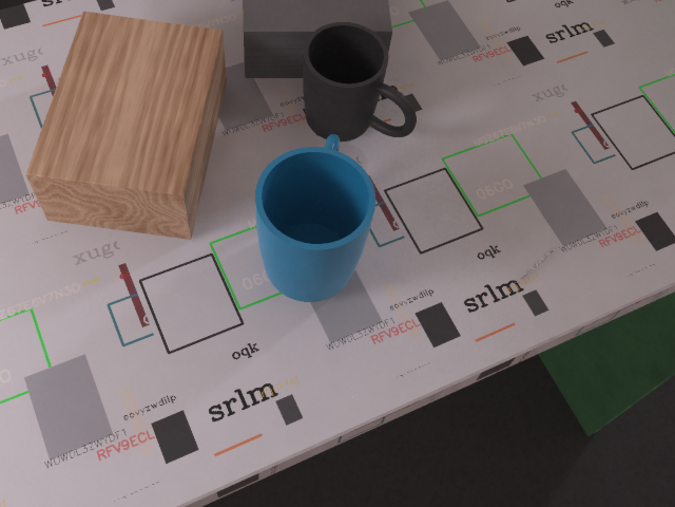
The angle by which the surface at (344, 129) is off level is 85 degrees.
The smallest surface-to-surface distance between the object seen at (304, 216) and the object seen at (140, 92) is 6 centimeters.
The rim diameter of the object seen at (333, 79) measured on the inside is 6 centimeters.
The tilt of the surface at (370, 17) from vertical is 90 degrees.
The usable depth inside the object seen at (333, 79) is 8 centimeters.
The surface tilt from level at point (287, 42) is 90 degrees.
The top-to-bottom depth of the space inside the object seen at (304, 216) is 10 centimeters.
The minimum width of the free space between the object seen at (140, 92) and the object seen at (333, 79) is 7 centimeters.
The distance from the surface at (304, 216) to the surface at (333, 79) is 15 centimeters.
